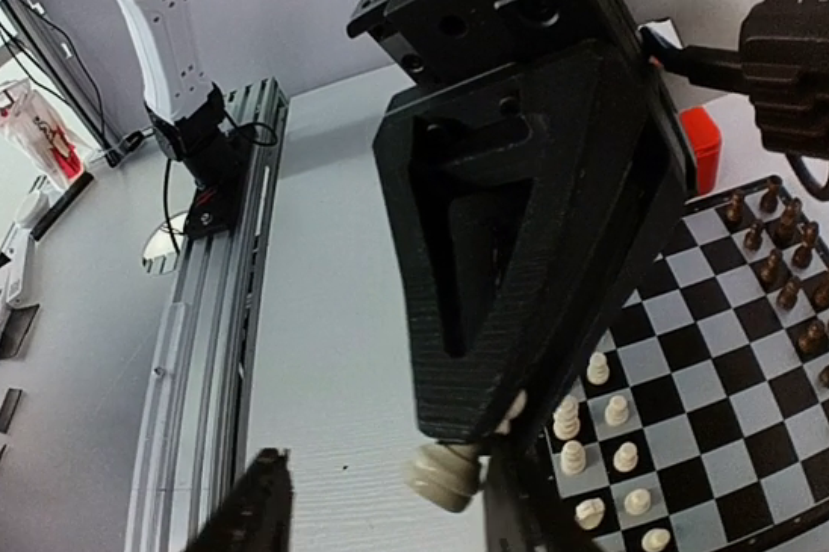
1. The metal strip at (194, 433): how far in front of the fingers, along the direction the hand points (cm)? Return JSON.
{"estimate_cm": 21.6}
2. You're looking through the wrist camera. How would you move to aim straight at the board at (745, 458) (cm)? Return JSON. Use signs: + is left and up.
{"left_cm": -22.7, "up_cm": -16.9}
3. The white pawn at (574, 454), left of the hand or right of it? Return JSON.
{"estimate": "right"}
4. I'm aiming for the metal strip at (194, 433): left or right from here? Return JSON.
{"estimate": "left"}
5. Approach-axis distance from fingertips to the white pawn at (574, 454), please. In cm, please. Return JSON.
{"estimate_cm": 12.8}
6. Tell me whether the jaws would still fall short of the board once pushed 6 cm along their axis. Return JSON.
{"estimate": true}
